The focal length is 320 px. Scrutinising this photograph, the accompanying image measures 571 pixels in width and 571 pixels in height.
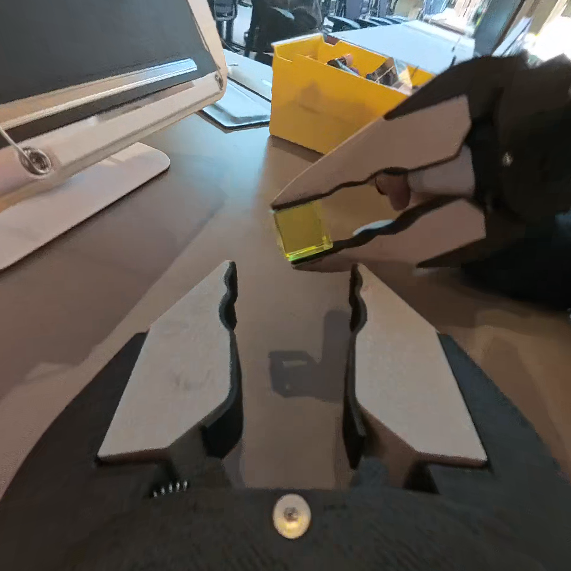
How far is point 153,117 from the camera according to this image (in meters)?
0.205

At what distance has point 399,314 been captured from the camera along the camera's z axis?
0.098 metres

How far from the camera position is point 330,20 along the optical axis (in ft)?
6.515

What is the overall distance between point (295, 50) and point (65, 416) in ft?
1.706

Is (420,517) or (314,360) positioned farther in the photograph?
(314,360)

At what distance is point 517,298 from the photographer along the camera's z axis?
31.3cm

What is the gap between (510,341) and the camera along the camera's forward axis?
26.6 cm

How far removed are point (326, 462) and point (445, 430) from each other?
12.3 cm

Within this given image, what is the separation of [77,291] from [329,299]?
0.177m

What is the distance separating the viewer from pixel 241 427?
0.259 ft

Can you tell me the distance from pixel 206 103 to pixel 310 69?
0.165 m

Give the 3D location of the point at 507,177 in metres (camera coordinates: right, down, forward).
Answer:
(0.110, -0.053, 0.155)

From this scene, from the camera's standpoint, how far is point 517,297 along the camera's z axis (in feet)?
1.026

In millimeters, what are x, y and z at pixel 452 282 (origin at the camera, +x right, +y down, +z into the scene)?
(166, -2, 310)

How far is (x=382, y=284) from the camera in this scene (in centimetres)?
11.5

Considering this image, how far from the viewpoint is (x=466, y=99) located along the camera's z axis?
0.479 ft

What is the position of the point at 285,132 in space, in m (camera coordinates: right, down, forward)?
(0.002, -0.210, 0.445)

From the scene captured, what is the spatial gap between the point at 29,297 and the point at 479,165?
0.884 ft

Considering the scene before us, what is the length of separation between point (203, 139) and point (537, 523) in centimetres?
44.2
